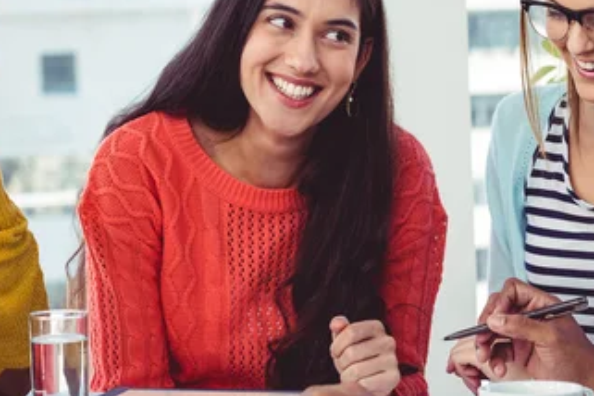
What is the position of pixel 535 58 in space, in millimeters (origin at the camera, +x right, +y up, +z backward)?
(627, 367, -3792)

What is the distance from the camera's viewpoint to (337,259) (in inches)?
99.1

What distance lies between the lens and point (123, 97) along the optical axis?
3.99m

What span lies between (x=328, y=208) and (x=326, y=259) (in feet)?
0.31

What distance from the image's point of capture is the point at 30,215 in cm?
404

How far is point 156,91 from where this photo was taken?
2671mm

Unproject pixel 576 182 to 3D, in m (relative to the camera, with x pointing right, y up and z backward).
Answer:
(0.50, 0.03, -2.57)

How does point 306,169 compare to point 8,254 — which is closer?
point 8,254

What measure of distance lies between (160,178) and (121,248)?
15 centimetres

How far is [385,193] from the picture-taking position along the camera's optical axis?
262 cm

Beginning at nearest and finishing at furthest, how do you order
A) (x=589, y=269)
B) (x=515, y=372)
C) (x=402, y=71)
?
(x=515, y=372) → (x=589, y=269) → (x=402, y=71)

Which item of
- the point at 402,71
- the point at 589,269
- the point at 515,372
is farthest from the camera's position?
the point at 402,71

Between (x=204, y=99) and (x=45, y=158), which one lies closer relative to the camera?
(x=204, y=99)

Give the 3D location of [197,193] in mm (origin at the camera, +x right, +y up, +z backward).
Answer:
(-174, 8, -2536)

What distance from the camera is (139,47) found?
397 centimetres

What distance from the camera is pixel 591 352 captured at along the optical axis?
2013 millimetres

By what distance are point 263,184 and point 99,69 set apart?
1491mm

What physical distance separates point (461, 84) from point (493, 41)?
0.19 metres

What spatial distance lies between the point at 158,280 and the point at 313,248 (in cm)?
27

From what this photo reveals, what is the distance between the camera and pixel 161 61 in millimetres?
3998

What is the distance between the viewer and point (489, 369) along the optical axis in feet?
6.67

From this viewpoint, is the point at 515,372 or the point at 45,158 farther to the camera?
the point at 45,158

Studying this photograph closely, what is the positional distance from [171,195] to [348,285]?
0.34 meters
